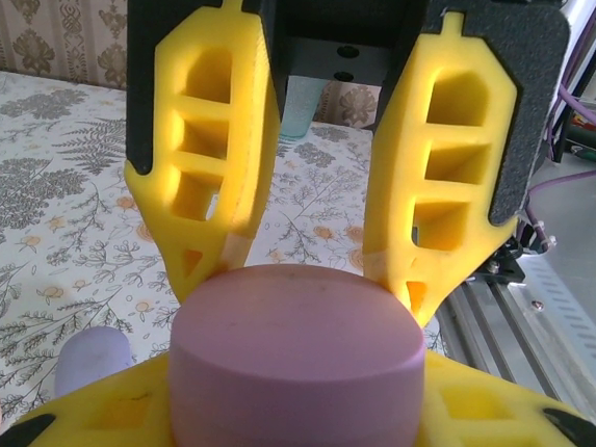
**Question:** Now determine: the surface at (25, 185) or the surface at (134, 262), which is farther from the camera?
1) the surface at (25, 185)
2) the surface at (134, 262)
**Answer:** 1) the surface at (25, 185)

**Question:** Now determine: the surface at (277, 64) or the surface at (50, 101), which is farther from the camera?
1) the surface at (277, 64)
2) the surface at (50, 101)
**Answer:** 2) the surface at (50, 101)

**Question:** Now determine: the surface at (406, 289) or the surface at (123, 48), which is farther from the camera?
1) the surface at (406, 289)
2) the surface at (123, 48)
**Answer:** 2) the surface at (123, 48)

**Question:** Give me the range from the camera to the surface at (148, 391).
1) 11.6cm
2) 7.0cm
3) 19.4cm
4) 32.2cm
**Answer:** 2) 7.0cm

